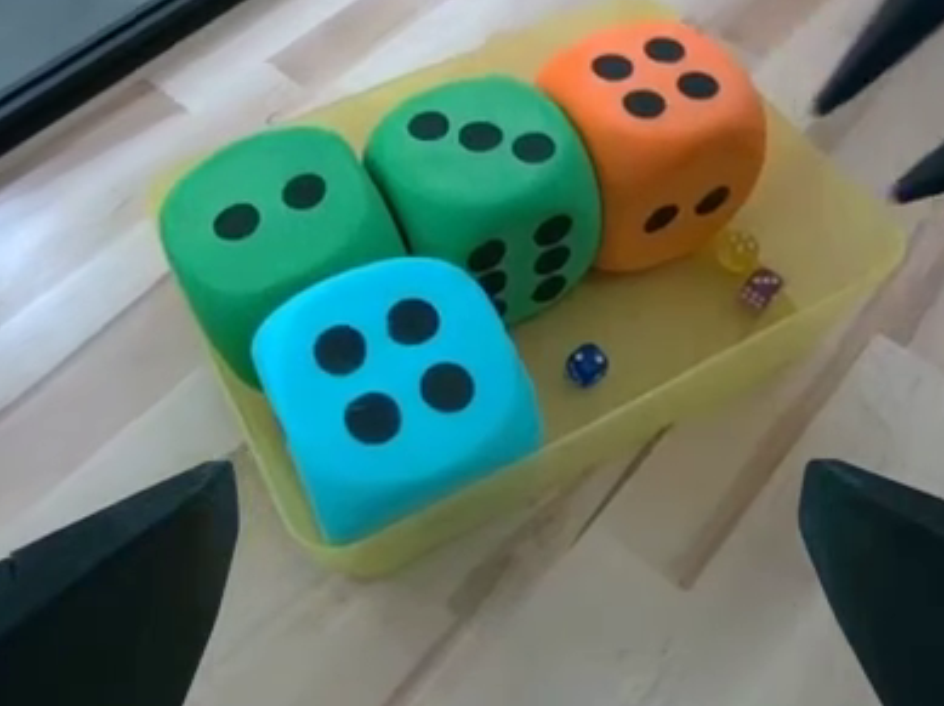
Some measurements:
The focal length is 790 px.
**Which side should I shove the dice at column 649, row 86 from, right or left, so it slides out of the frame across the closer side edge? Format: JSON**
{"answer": "left"}

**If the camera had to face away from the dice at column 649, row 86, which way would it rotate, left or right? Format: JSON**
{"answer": "left"}

